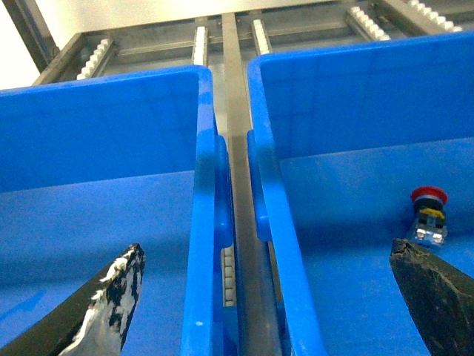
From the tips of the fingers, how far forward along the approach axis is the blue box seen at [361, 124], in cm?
About 31.4 centimeters
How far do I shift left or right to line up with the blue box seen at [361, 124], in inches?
Right: 6.0 inches
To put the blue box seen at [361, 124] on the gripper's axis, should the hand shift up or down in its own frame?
Down
